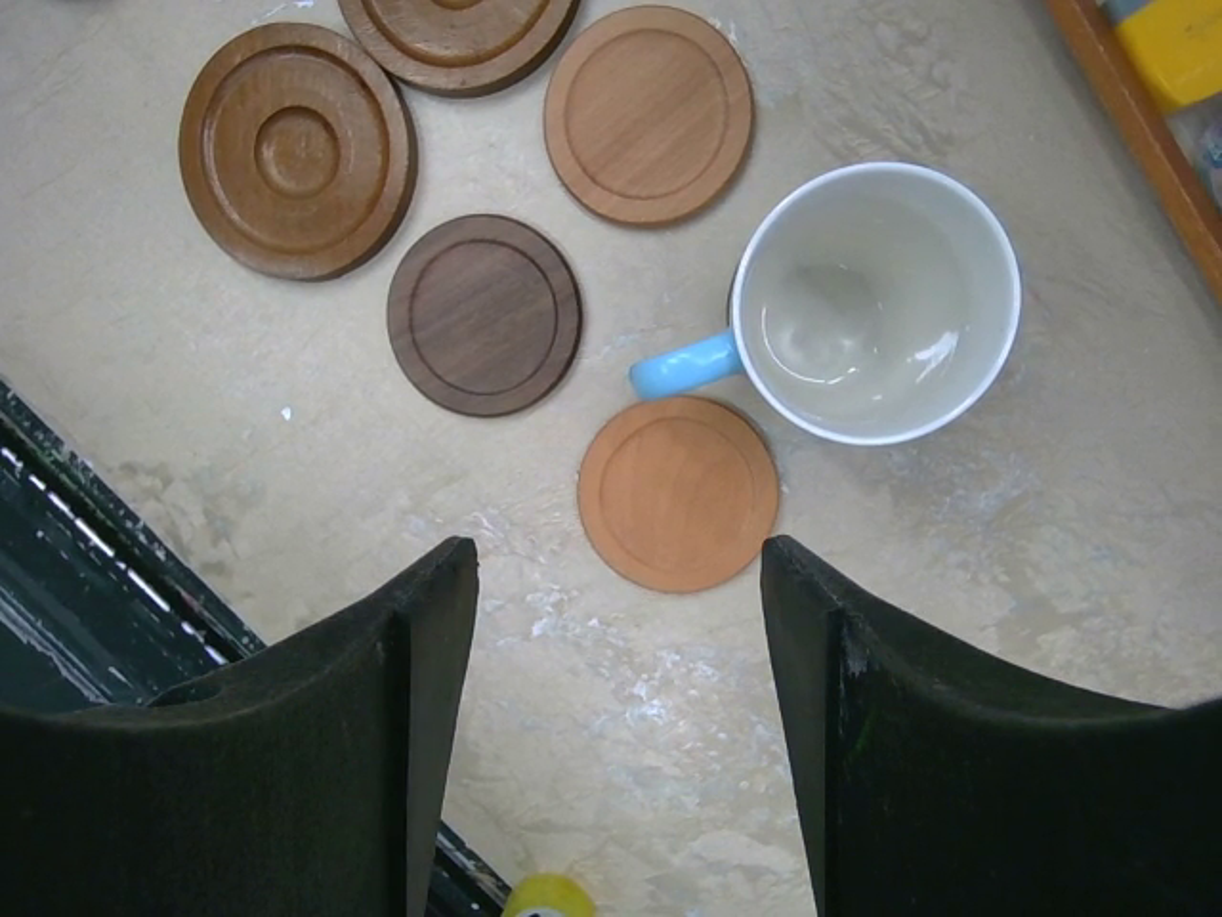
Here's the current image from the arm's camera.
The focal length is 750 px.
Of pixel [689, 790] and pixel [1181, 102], pixel [689, 790] is lower.
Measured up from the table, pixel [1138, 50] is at 2.2 cm.
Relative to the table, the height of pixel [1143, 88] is 2.0 cm.
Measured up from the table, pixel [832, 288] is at 1.5 cm.
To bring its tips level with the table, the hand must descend 19.5 cm.
